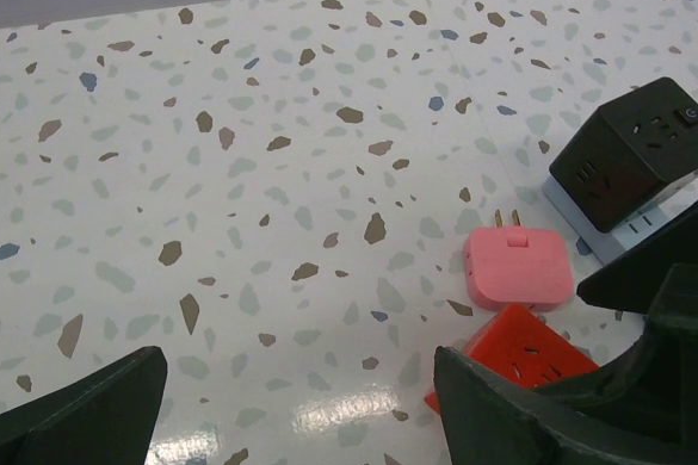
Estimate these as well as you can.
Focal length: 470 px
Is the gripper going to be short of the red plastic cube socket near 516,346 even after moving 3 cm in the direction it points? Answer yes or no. yes
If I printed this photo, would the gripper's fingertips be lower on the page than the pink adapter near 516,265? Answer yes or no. yes
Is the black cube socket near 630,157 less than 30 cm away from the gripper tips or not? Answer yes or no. yes
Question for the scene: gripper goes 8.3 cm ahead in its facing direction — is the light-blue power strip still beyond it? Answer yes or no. yes
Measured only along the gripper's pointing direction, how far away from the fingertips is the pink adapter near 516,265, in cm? ~12.7 cm
